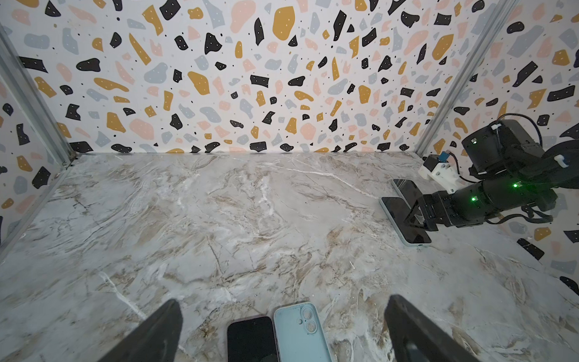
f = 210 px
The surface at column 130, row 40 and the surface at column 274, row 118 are 38.2 centimeters apart.
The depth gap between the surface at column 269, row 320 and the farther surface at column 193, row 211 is 14.7 centimeters.
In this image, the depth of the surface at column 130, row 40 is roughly 47.5 centimeters.
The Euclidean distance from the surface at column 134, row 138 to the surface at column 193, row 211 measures 31.2 centimeters.
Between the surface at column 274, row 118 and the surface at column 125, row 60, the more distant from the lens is the surface at column 274, row 118.
